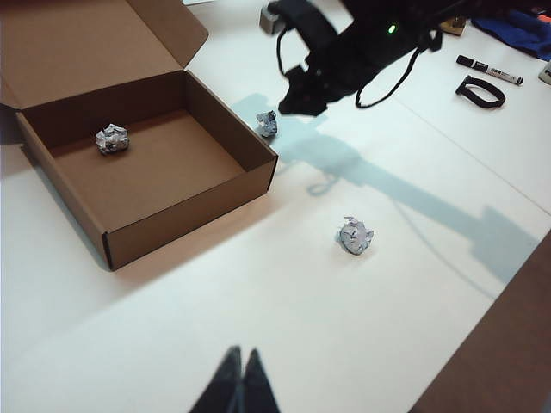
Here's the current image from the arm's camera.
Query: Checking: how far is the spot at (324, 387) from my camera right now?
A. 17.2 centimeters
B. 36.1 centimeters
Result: B
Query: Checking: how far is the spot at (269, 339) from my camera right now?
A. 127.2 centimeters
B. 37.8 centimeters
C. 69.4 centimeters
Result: B
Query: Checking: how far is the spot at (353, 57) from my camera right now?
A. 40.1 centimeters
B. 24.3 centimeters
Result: A
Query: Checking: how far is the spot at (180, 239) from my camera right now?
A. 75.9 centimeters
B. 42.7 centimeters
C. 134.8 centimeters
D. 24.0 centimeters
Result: B
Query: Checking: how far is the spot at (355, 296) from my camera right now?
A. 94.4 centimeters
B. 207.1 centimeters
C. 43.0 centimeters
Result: C
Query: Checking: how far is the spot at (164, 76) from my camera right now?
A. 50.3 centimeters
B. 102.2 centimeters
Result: A
